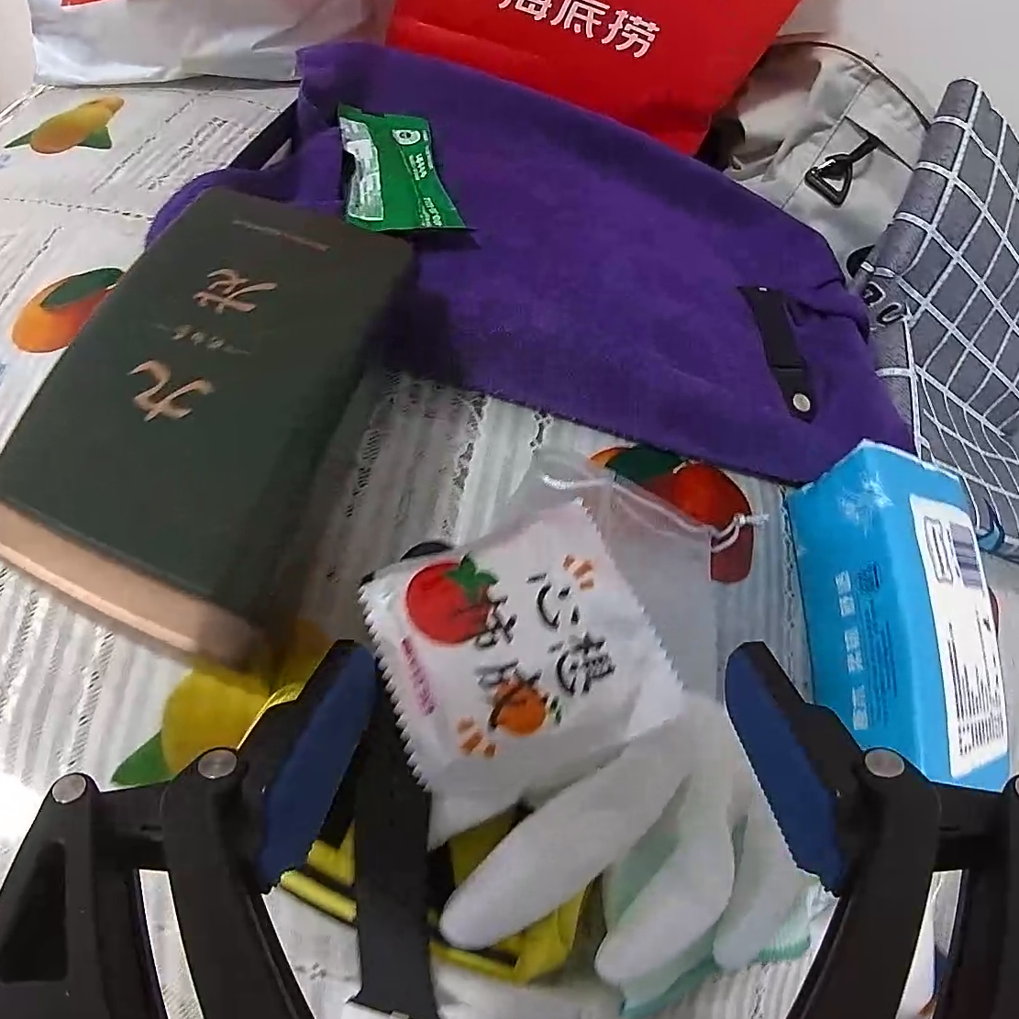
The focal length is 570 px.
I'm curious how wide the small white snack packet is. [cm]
approx. 6.1 centimeters
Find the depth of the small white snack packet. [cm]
approx. 12.3 centimeters
